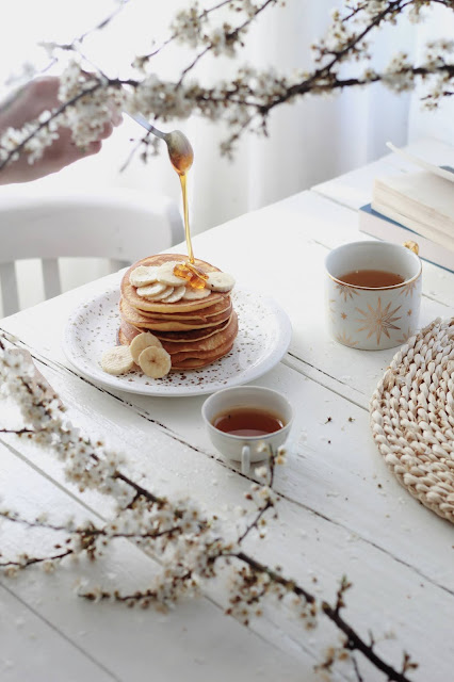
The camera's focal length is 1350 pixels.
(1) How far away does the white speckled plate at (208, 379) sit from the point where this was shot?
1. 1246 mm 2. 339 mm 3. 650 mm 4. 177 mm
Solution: 1. 1246 mm
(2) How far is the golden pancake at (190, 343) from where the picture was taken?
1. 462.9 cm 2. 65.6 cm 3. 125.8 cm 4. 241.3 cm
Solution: 3. 125.8 cm
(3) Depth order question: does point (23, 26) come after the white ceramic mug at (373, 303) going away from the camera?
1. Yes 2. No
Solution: 1. Yes
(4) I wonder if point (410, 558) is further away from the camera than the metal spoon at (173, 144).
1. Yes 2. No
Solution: 2. No
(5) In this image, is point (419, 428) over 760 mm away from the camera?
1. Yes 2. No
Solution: 1. Yes
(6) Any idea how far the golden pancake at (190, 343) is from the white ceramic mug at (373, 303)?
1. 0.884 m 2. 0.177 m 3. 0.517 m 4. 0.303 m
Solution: 2. 0.177 m
